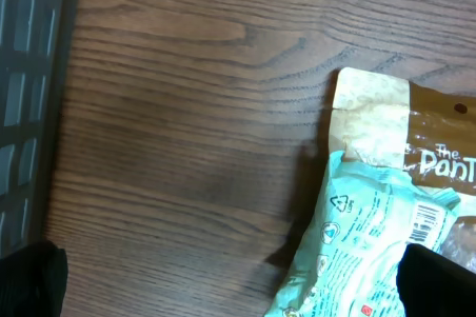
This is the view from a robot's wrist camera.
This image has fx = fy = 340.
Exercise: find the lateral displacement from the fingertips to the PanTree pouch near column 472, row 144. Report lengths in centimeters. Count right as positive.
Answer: 14.4
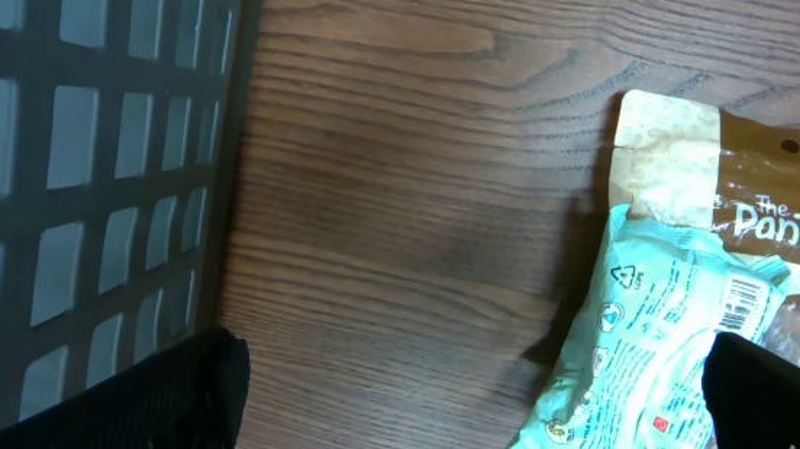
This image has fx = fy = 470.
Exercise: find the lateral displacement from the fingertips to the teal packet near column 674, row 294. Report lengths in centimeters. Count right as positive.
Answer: 8.1
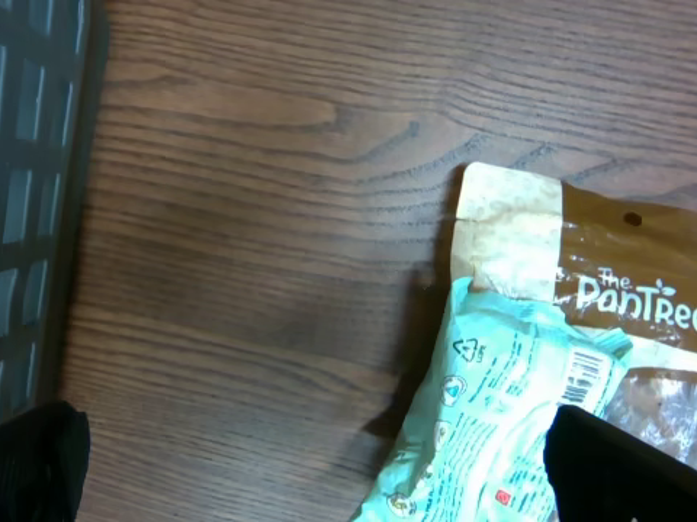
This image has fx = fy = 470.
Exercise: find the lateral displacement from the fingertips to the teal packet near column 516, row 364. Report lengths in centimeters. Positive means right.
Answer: 8.1
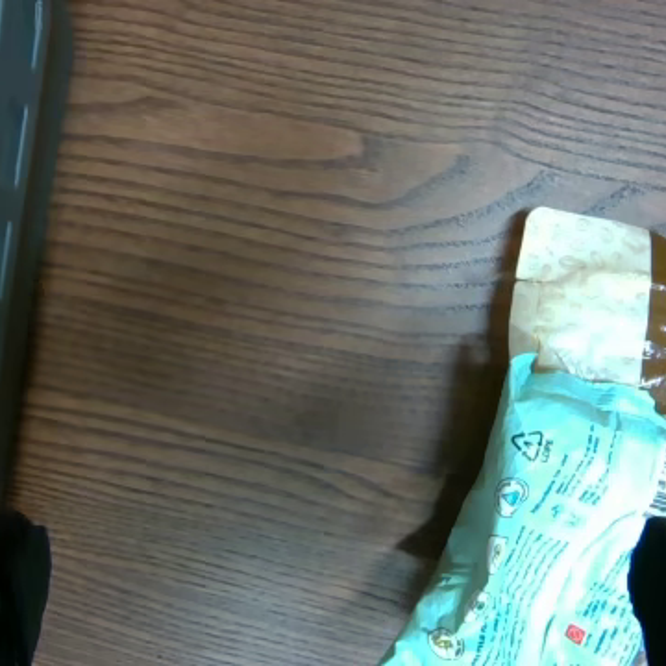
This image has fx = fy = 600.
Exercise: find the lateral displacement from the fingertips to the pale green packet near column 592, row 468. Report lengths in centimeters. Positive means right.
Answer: 8.1
